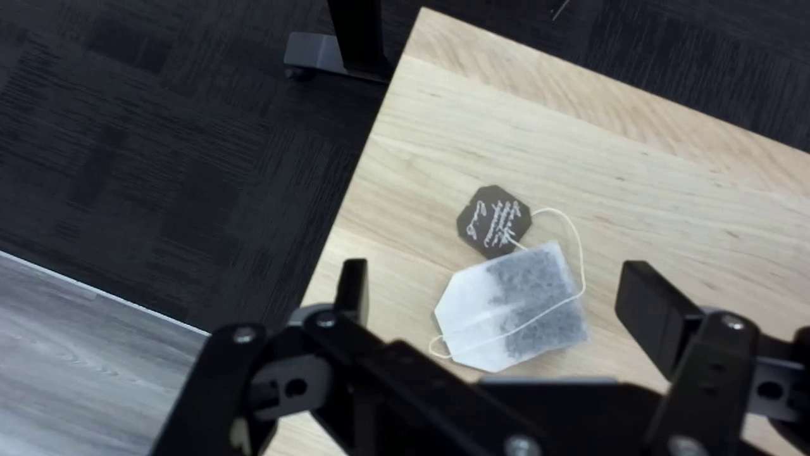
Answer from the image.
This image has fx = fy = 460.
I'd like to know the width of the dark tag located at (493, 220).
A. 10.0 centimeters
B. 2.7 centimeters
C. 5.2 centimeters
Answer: B.
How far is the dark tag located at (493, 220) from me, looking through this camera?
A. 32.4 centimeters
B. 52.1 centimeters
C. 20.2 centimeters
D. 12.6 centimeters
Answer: C.
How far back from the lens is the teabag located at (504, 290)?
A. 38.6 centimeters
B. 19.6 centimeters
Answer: B.
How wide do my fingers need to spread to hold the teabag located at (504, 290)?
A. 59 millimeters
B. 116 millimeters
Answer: A.
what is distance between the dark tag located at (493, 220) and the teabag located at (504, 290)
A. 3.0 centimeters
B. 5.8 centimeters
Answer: A.
